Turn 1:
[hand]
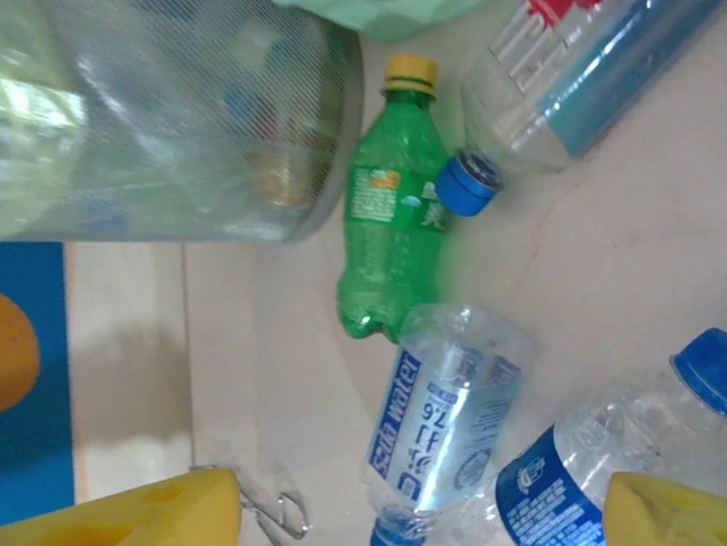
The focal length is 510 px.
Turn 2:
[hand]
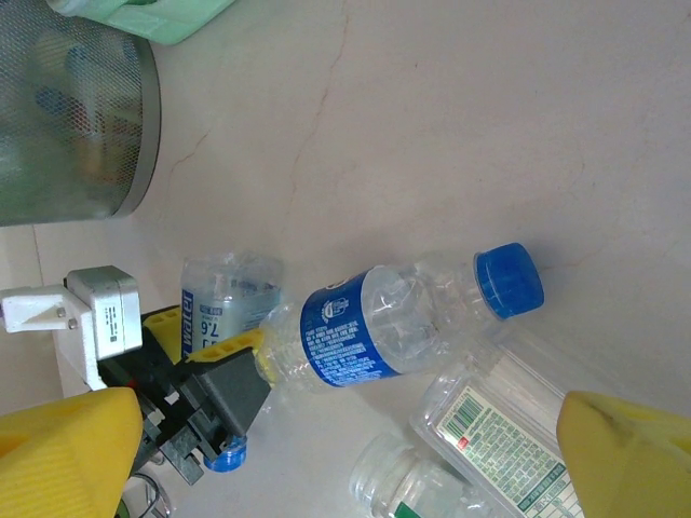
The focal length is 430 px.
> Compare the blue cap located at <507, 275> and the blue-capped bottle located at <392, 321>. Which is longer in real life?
The blue-capped bottle
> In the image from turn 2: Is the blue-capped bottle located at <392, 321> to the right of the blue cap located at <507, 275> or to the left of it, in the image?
Left
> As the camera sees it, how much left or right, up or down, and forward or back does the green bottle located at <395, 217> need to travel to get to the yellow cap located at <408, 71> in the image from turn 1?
Right: 0.6 centimetres; up: 8.1 centimetres; forward: 0.4 centimetres
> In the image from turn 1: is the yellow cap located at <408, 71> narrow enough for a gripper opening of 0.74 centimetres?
No
